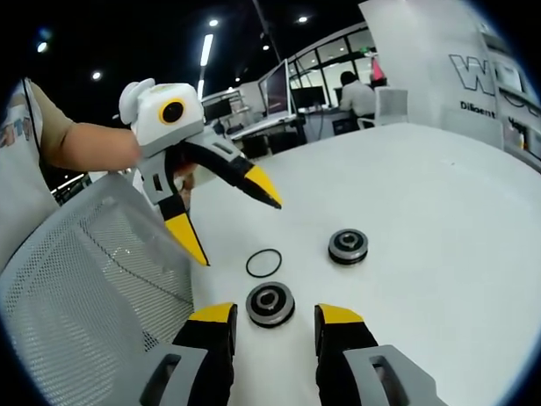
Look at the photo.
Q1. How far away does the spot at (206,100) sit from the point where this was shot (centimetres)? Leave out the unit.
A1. 409.8

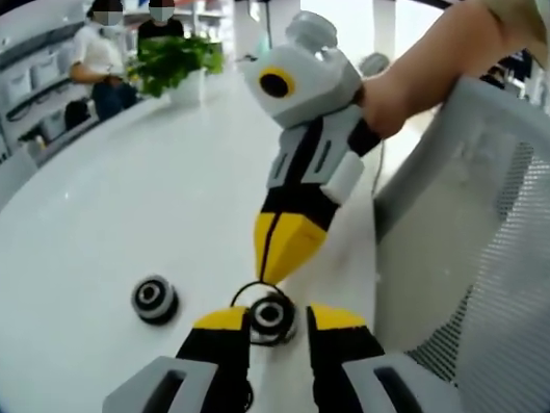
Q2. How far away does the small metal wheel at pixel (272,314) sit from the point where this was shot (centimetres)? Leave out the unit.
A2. 14.1

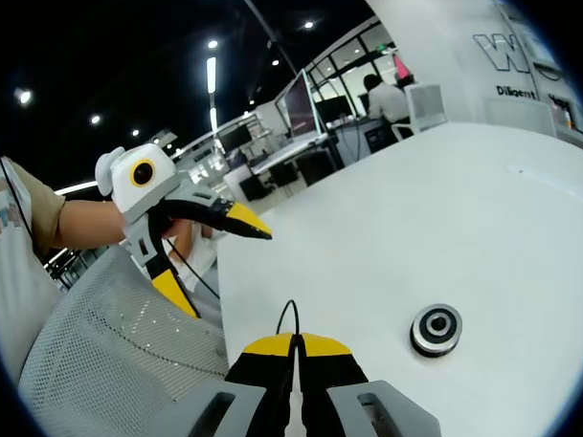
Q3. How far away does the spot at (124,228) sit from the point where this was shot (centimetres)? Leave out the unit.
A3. 16.2

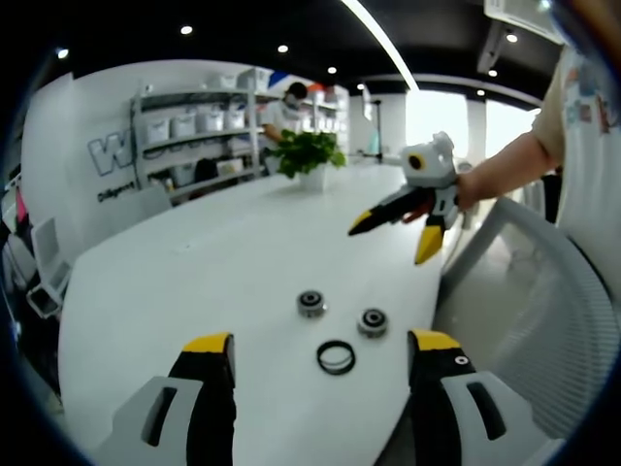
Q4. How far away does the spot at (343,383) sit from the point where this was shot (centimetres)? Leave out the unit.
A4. 18.5

